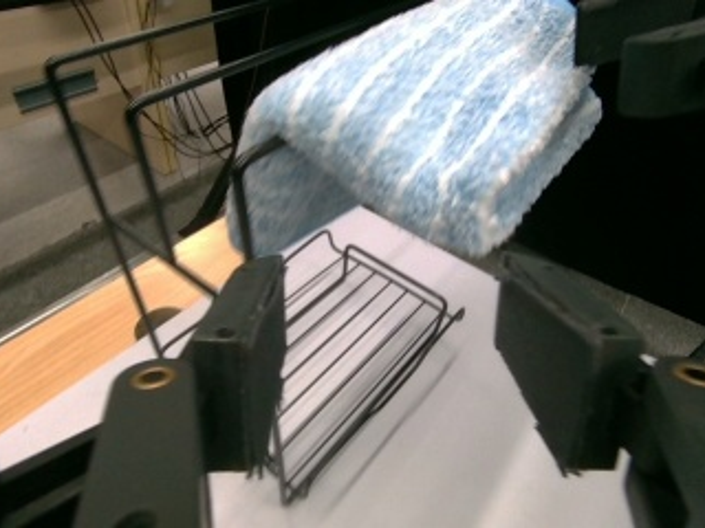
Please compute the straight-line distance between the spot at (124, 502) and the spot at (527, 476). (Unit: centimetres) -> approx 35.8 centimetres
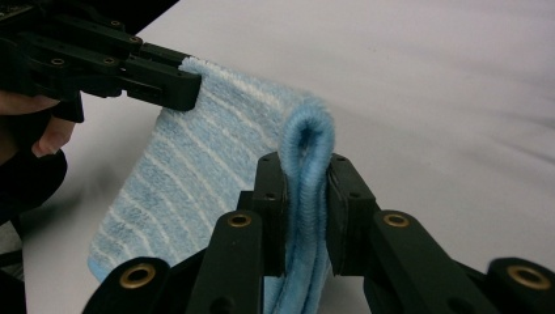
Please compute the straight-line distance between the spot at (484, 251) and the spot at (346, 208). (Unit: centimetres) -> approx 10.2 centimetres
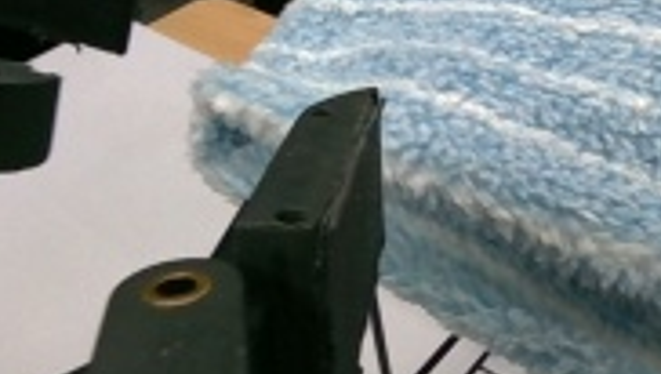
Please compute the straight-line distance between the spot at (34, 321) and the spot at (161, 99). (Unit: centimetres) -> approx 21.7 centimetres
